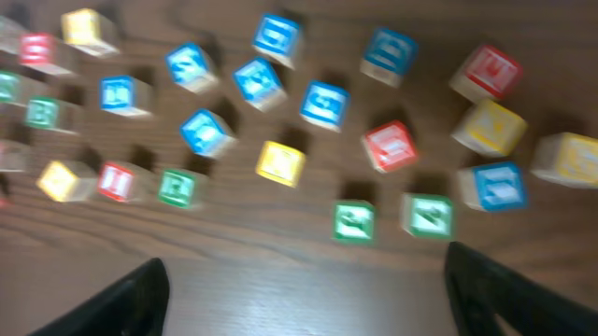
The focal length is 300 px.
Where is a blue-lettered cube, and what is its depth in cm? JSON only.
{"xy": [324, 105], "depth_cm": 24.8}
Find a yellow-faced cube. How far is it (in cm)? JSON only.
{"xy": [281, 161], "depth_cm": 25.2}
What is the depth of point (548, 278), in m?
0.242
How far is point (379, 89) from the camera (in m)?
0.271
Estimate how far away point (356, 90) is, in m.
0.275
